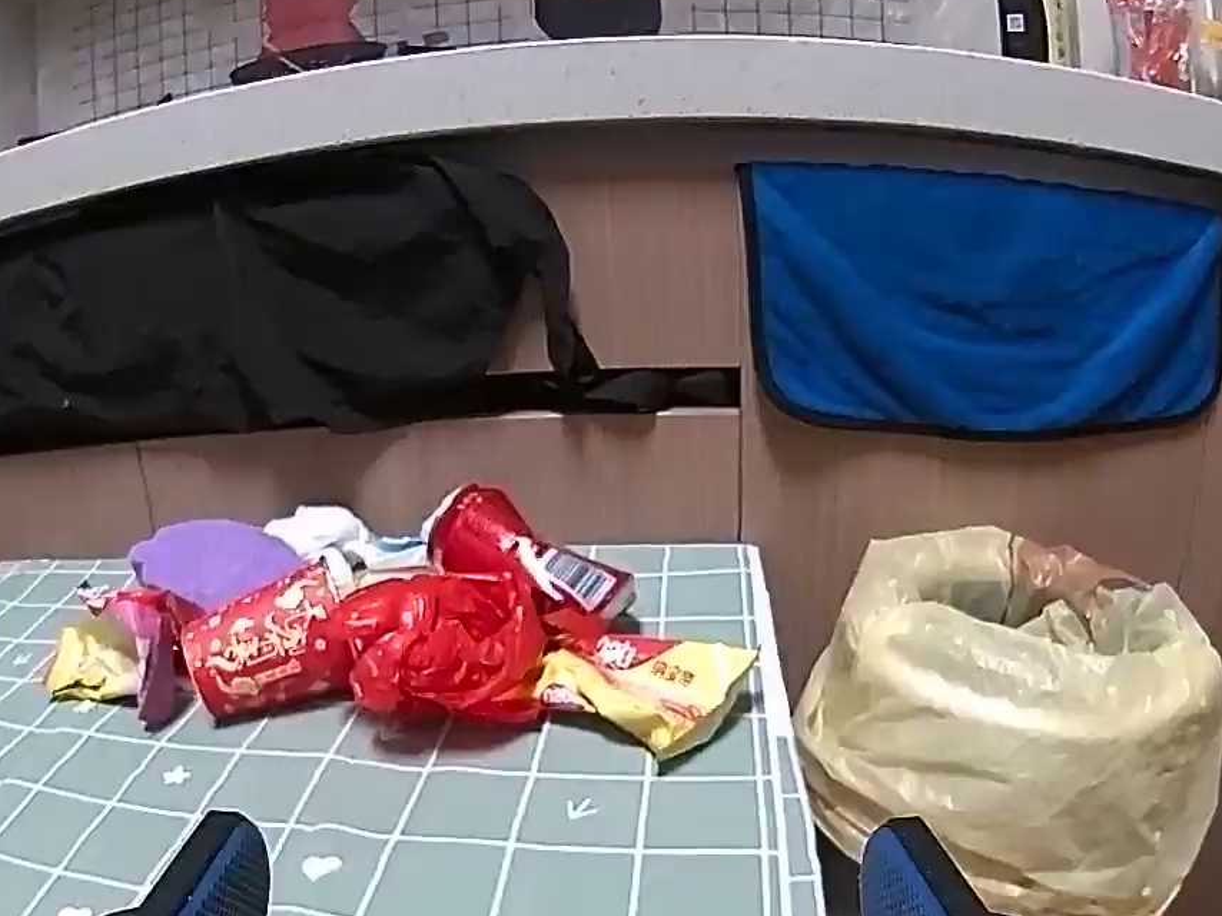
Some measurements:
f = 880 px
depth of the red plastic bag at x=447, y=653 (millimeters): 374
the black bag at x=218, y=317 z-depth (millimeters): 537
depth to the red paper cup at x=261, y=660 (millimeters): 407
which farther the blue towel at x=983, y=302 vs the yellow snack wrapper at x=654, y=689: blue towel
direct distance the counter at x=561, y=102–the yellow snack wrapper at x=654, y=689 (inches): 13
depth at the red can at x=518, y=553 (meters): 0.44
